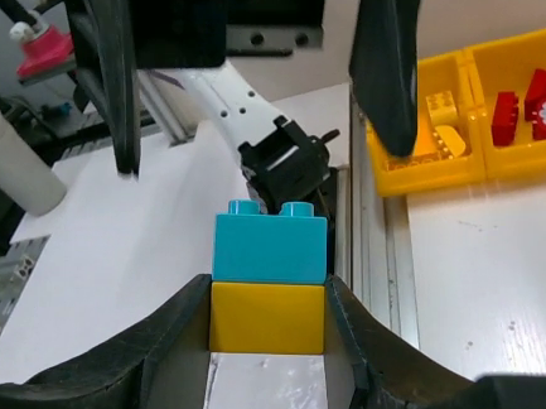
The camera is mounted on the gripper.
[request] Of the tray located at (x=503, y=164) and the teal lego located at (x=270, y=245), which has the smaller depth?
[reply] teal lego
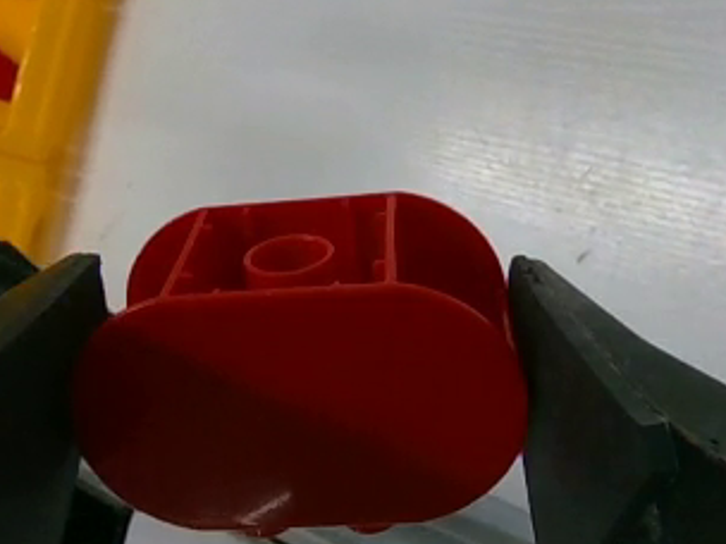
[request] Of the red rounded-end lego located at (x=294, y=397) and the point at (x=622, y=32), which has the smaller depth?
[reply] red rounded-end lego located at (x=294, y=397)
